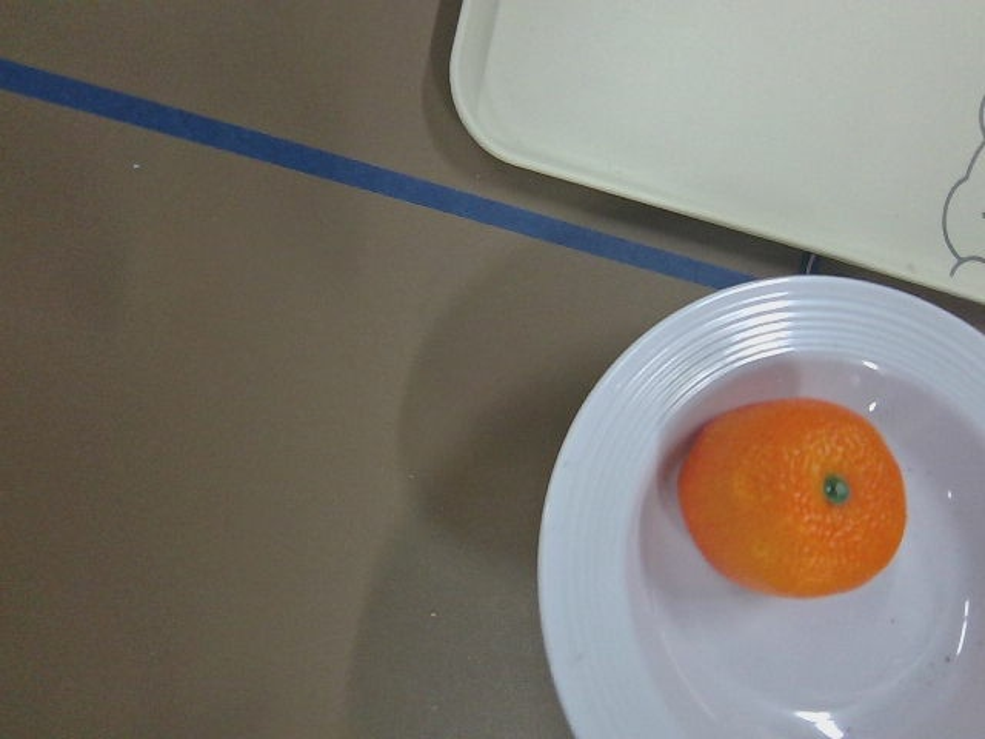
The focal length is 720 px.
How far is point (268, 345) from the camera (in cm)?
28.1
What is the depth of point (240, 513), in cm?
28.6
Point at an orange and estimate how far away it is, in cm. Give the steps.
Location: (791, 493)
Edges: (679, 498), (904, 498)
Span in the image = 904 - 679 = 225 px
True span ~ 7.6 cm
Depth = focal length * true span / span in the image = 720 * 7.6 / 225 = 24.3 cm
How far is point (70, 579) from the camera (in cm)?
27.3
